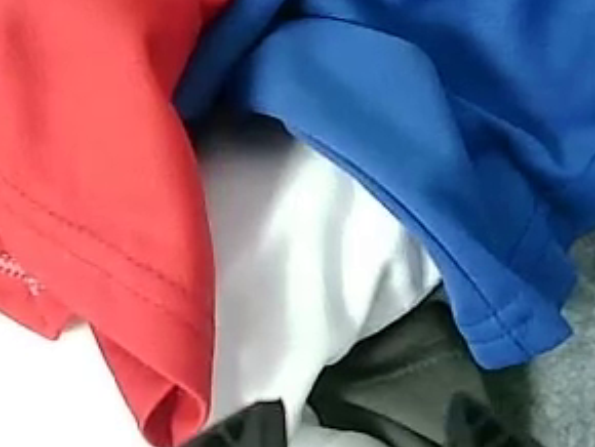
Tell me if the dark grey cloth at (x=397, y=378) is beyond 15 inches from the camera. No
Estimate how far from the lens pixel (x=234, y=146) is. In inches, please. 9.1
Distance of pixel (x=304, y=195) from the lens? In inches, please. 8.5
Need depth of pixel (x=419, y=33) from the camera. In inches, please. 9.7
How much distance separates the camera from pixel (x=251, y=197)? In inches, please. 8.7
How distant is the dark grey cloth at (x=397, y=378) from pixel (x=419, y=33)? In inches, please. 3.6
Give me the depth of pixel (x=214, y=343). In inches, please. 7.7
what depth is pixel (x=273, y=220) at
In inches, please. 8.5
